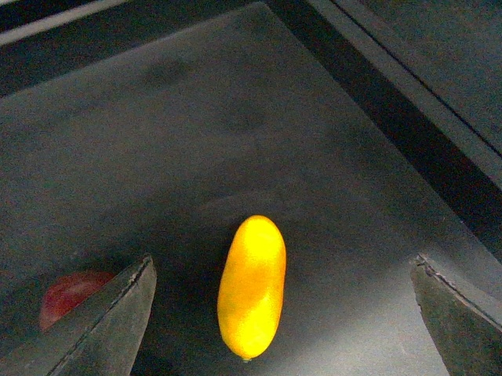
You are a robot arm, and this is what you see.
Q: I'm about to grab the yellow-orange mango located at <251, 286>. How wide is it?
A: approximately 5.6 centimeters
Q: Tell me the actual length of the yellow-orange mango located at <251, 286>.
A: approximately 12.3 centimeters
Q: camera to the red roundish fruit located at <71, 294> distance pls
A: approximately 26.1 centimeters
